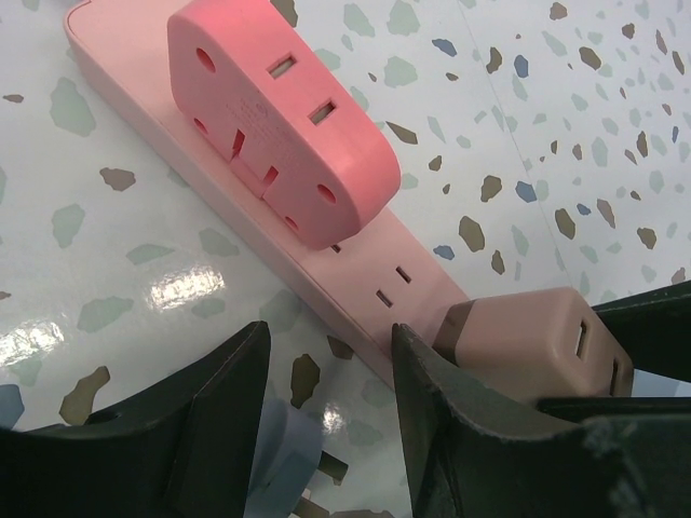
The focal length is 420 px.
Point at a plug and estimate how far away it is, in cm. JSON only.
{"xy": [536, 345], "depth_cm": 10.6}
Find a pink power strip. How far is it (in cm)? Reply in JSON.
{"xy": [375, 281], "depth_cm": 15.2}
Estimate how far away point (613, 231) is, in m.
0.261
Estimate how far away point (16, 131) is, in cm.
13.9
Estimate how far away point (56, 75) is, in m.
0.147
